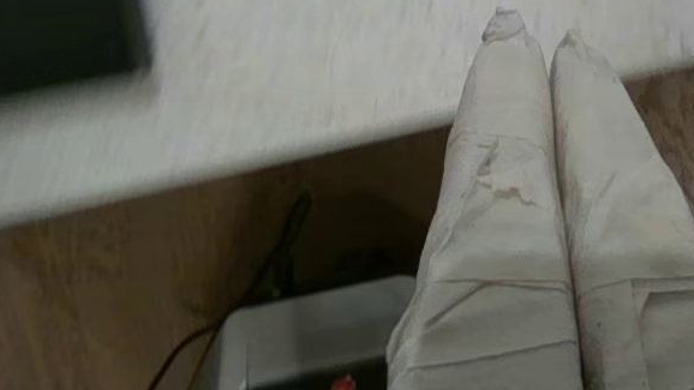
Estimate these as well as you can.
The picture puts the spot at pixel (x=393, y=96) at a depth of 11.2 inches.
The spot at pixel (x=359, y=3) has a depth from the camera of 11.1 inches.
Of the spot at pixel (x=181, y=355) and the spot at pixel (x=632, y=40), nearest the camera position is the spot at pixel (x=632, y=40).
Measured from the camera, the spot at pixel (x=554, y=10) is 10.2 inches away.
